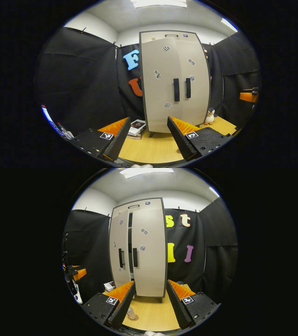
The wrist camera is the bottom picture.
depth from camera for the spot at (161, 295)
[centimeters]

48.8 centimeters

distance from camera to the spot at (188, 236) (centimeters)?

89.9 centimeters

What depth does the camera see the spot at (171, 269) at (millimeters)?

1005 millimeters

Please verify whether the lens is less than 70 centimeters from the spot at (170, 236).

No

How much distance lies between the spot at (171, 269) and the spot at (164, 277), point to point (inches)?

23.1 inches

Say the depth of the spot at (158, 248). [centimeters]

43.7 centimeters

